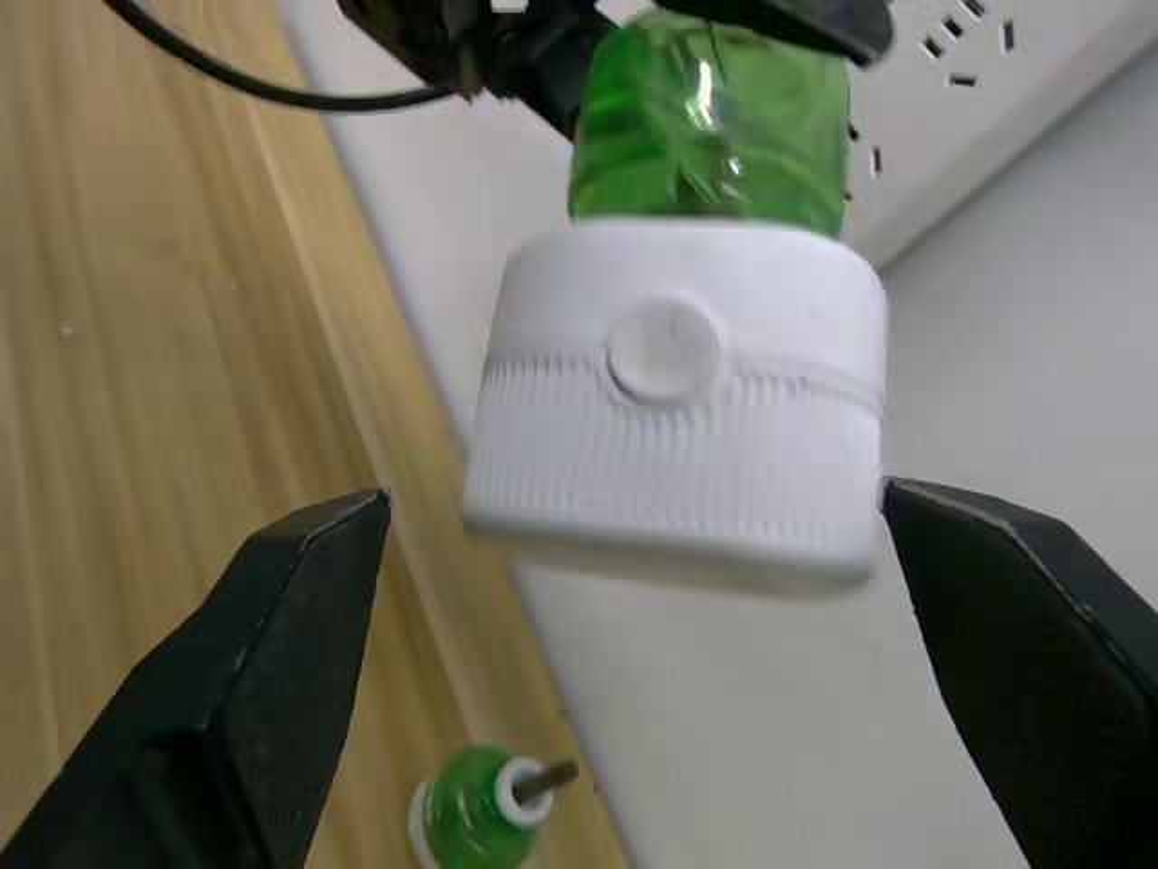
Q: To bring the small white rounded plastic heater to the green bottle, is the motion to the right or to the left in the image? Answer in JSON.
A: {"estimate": "left"}
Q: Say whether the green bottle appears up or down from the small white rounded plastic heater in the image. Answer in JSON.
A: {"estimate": "down"}
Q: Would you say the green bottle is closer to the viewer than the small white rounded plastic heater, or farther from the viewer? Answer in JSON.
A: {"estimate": "farther"}
